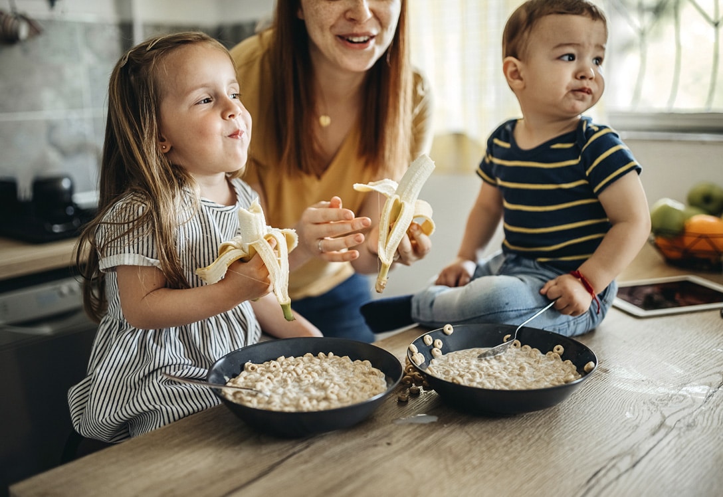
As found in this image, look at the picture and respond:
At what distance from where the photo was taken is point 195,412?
100 cm

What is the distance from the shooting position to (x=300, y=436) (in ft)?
2.68

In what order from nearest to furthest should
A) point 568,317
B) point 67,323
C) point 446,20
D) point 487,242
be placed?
point 568,317
point 487,242
point 67,323
point 446,20

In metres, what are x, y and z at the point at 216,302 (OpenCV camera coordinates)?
(-0.22, 0.08, 0.96)

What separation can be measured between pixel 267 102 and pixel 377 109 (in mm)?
278

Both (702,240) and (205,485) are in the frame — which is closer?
(205,485)

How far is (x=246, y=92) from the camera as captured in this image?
156cm

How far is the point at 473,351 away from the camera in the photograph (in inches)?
40.2

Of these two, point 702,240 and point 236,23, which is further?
point 236,23

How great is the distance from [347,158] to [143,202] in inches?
28.3

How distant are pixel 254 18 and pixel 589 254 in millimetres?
2216

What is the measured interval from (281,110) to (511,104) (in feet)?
3.42

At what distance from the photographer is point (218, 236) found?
1114 millimetres

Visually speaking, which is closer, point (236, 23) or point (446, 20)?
point (446, 20)

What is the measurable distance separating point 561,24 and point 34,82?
2086 millimetres

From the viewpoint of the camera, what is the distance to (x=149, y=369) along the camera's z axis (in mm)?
1042

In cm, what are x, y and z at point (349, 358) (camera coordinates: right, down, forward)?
(-2, 17, 97)

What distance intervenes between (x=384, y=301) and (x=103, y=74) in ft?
6.32

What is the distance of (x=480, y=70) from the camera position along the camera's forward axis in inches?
91.4

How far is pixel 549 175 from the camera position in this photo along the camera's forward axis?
127 cm

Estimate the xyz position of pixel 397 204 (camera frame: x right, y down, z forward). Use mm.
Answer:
(60, -73, 1036)

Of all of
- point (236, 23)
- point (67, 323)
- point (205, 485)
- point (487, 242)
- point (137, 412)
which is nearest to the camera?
point (205, 485)

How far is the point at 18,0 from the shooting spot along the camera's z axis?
2.34 m
